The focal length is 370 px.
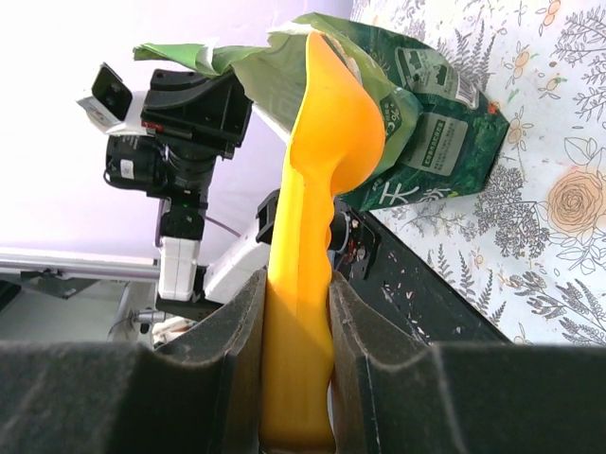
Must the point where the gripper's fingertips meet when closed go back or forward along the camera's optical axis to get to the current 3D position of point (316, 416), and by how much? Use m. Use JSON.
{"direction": "back", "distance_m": 0.047}

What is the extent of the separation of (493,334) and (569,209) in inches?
4.38

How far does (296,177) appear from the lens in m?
0.160

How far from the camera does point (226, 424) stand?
0.061 meters

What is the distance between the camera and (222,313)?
3.85 inches

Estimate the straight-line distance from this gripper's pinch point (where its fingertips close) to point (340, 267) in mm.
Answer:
478

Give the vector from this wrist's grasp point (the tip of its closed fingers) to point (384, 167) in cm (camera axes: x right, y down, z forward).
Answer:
(6.6, -6.9, 14.6)

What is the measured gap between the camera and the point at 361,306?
0.103 metres

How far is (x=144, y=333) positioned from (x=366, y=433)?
1.052m

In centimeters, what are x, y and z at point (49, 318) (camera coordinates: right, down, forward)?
(-233.7, 80.4, 339.0)

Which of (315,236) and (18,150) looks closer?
(315,236)

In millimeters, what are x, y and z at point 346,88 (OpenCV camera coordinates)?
(21, -69, 178)

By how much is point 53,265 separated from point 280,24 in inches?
27.76

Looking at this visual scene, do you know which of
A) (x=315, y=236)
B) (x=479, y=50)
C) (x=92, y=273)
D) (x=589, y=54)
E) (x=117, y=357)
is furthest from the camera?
(x=92, y=273)

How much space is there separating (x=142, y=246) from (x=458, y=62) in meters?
0.753

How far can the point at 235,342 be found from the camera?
0.078m

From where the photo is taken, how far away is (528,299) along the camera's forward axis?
26.0 centimetres

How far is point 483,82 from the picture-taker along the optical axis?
1.083 ft

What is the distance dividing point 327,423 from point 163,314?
97.5 cm

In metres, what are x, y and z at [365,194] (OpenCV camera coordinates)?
(0.052, -0.031, 0.315)

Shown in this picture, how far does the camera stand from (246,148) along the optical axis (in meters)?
0.833

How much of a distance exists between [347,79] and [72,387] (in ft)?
0.589

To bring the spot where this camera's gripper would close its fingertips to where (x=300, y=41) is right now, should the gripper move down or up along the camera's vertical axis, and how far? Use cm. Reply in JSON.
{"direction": "up", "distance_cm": 13.8}

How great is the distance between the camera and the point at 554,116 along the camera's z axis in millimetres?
256

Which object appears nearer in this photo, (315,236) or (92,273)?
(315,236)

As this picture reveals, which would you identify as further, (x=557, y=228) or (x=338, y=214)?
(x=338, y=214)

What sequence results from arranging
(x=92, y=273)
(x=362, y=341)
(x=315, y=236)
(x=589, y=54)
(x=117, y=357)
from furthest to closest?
(x=92, y=273) > (x=589, y=54) > (x=315, y=236) > (x=362, y=341) > (x=117, y=357)
